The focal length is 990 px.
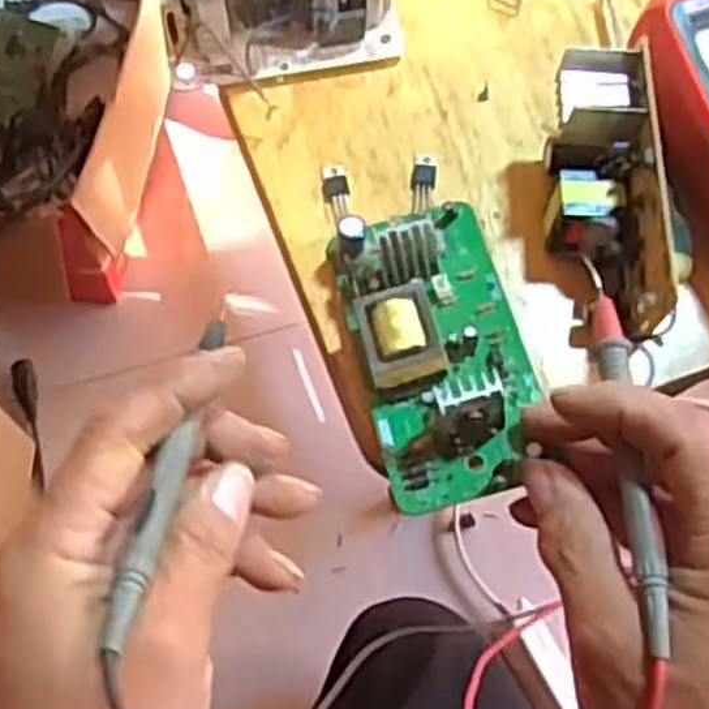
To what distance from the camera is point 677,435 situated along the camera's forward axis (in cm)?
30.9

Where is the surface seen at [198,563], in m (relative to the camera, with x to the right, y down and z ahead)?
(-0.046, 0.062, 0.299)

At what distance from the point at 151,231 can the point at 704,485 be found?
81.9 centimetres

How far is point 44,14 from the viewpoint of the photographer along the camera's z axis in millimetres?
1099

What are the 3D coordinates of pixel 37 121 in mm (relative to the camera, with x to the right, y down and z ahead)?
(-322, -237, 994)

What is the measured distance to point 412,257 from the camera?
0.40 meters

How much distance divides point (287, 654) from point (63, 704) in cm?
66.5

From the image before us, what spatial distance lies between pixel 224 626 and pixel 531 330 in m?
0.59

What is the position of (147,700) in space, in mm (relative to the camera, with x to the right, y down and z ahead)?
(-55, 92, 272)

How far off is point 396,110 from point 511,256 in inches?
3.50

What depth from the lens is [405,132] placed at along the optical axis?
446 mm

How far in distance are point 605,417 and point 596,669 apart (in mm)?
78

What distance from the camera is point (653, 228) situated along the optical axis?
37.0cm

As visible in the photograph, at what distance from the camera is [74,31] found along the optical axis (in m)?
1.06

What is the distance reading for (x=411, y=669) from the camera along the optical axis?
63.9cm

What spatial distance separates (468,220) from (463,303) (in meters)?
0.04

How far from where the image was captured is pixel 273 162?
1.448ft

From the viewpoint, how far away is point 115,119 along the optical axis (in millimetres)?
877
